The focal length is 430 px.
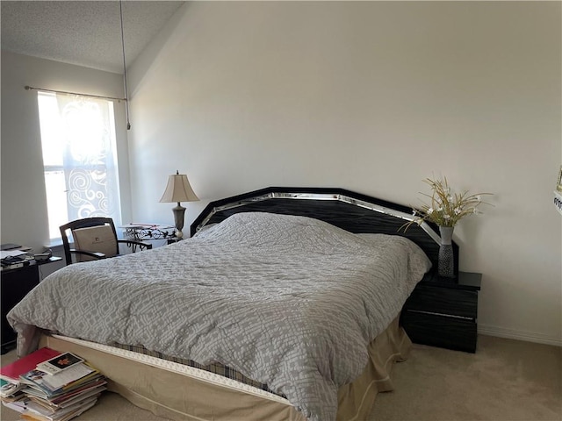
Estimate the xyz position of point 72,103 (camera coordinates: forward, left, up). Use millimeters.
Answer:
(4113, 1979, 1021)

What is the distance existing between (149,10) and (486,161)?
3187 millimetres

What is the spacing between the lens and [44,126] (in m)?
3.93

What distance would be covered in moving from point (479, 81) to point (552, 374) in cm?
199

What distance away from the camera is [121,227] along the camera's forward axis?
447 centimetres

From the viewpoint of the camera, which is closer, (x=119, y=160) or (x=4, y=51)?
(x=4, y=51)

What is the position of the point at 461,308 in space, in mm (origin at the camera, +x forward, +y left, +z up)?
(2936, -1222, -663)

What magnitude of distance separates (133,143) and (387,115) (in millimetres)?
2763

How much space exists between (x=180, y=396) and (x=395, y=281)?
1414 mm

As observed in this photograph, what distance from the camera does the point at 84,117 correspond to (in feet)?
13.9

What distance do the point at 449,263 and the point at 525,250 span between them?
1.79ft

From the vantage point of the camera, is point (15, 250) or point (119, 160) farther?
point (119, 160)

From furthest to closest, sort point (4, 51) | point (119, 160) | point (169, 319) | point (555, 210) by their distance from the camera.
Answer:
point (119, 160) → point (4, 51) → point (555, 210) → point (169, 319)

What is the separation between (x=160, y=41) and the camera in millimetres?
4375

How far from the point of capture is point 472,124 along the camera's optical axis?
3.14 metres

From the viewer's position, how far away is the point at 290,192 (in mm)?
3846

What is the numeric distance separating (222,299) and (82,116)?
119 inches

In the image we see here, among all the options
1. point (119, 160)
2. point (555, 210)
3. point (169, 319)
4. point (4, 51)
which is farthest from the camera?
point (119, 160)

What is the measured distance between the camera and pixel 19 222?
374cm

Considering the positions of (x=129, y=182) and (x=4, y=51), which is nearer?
(x=4, y=51)

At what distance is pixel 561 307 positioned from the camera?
9.88 ft

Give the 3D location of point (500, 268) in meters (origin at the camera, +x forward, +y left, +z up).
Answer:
(3.17, -1.60, -0.43)

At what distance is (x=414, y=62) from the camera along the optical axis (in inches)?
129
